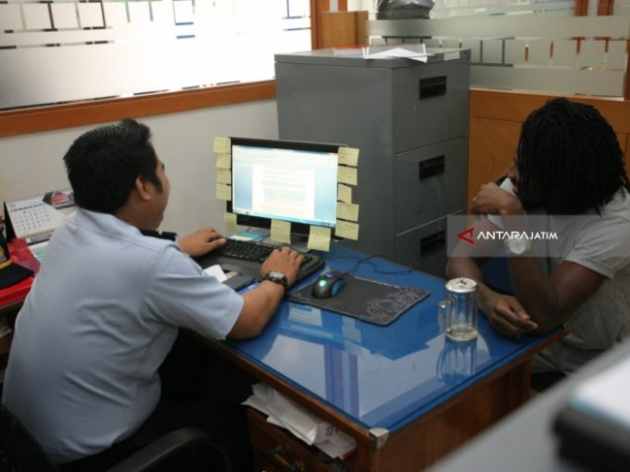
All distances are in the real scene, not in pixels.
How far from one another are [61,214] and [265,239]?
30.2 inches

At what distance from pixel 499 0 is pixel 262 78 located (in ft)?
3.75

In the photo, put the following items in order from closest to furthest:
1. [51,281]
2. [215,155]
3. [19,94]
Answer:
1. [51,281]
2. [19,94]
3. [215,155]

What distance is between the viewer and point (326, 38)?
307 centimetres

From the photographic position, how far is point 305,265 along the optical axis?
197 cm

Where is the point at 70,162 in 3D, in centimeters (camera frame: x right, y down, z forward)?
(-58, -18, 152)

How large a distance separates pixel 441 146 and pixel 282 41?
1020 millimetres

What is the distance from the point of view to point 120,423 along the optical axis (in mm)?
1496

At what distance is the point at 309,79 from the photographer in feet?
8.67

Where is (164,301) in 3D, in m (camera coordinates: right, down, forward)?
(-0.34, 0.15, 1.45)

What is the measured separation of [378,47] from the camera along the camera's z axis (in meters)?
2.65

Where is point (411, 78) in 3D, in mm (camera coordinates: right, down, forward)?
(364, -599, 2399)

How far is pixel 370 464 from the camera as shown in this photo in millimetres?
1300

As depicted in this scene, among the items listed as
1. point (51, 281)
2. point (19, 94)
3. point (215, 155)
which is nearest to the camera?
point (51, 281)

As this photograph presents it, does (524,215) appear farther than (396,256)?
No

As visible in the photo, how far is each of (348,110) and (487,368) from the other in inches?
55.1

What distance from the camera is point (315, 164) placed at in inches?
79.9

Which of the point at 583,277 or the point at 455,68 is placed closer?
the point at 583,277

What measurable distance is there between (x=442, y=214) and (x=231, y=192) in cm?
98

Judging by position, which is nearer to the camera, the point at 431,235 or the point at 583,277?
the point at 583,277

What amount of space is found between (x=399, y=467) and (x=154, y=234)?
950 millimetres

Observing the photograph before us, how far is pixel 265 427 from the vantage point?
5.12 feet

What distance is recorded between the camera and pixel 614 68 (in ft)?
7.13
